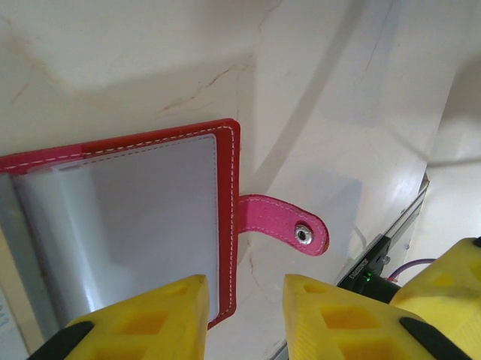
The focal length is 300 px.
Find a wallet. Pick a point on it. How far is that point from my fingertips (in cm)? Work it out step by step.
Where the fingertips would meet: pixel (245, 289), depth ≈ 9.4 cm
Wallet: pixel (132, 214), depth ≈ 9.6 cm
Ahead = object depth - fingertip depth = 9.6 - 9.4 = 0.2 cm
Right of the fingertips ≈ -3.7 cm
Down from the fingertips ≈ -2.4 cm
Straight-line distance = √(ahead² + right² + down²) = √(0.2² + (-3.7)² + (-2.4)²) = 4.4 cm
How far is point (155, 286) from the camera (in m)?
0.111
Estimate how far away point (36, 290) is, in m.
0.080
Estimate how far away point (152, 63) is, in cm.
9.1
